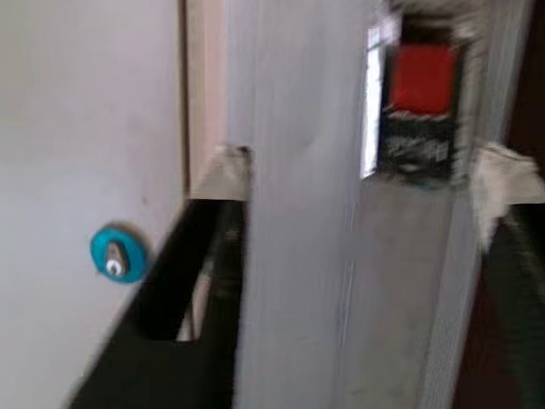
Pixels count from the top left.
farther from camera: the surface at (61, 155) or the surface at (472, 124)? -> The surface at (61, 155)
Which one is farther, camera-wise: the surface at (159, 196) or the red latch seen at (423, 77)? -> The surface at (159, 196)
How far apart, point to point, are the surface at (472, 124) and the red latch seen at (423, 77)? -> 0.018 metres
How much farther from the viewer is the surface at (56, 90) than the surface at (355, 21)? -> 0.278 metres
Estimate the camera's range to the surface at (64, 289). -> 0.491 metres
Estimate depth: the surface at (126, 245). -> 0.456 metres
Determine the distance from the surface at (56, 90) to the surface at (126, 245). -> 0.125 metres
